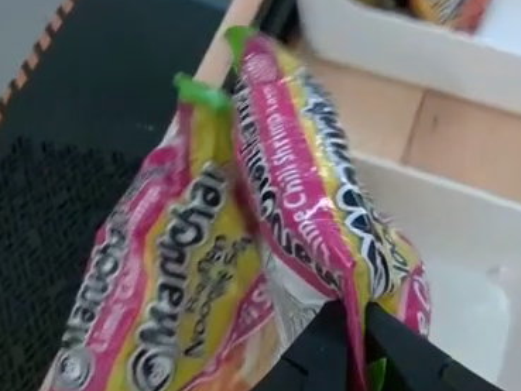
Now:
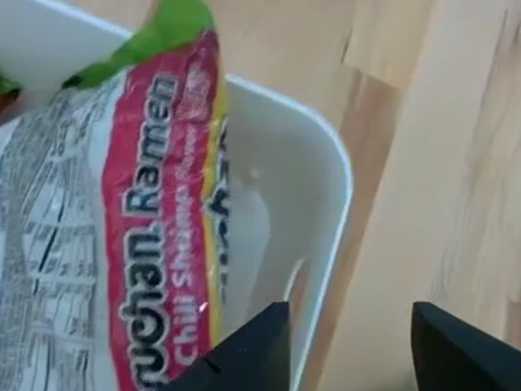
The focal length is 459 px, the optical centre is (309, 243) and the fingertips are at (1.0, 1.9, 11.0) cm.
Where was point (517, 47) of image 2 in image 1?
out of view
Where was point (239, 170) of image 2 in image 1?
[484, 267]
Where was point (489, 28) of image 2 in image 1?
out of view
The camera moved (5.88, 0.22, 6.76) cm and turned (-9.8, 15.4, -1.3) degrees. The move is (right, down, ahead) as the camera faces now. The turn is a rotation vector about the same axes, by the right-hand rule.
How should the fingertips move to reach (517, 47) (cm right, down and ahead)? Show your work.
Match in image 1: out of view, so can't triangulate
Depth by eye ≈ 26.9 cm
Right of the camera ≈ 12.4 cm
Down from the camera ≈ -11.7 cm
From the fingertips = (right, down, depth) − fingertips = (12.4, -11.7, 26.9) − (1.0, 1.9, 11.0) = (11.4, -13.6, 15.9) cm
Is that point where the fingertips would close? no
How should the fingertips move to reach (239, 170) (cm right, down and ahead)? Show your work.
Match in image 1: (484, 267)
Lens distortion: small
Corrected for the turn = (484, 267) rotated by (9.8, -15.4, 1.3) degrees = (354, 191)
Parallax in x = 354 − 239 = 115 px
Pixels from centre = 354 − 309 = 45 px
Depth = (focal length × move right − pixels from centre × move ahead) ÷ parallax = (459 × 5.88 − 45 × 6.76) ÷ 115 = (2698.92 − 304.2) ÷ 115 = 2394.72 ÷ 115 = 20.8 cm
Right of the camera = (x − centre x) × depth ÷ focal length = (239 − 309) × 20.8 ÷ 459 = -3.2 cm
Down from the camera = (y − centre y) × depth ÷ focal length = (170 − 243) × 20.8 ÷ 459 = -3.3 cm
From the fingertips = (right, down, depth) − fingertips = (-3.2, -3.3, 20.8) − (1.0, 1.9, 11.0) = (-4.2, -5.2, 9.8) cm
Is that point where the fingertips would close? no
